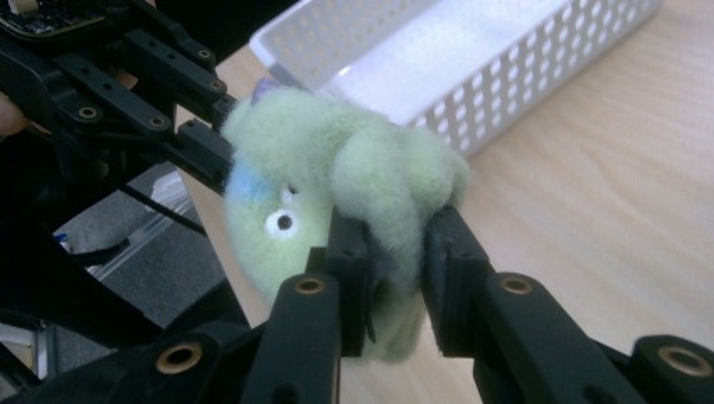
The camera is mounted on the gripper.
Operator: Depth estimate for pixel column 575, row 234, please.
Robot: 8.7 inches
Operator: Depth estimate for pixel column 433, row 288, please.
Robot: 3.1 inches
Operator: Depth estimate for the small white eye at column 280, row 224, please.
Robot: 3.8 inches
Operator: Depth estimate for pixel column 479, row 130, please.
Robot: 10.0 inches
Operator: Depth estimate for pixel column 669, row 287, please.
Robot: 7.5 inches
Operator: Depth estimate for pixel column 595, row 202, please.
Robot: 8.9 inches
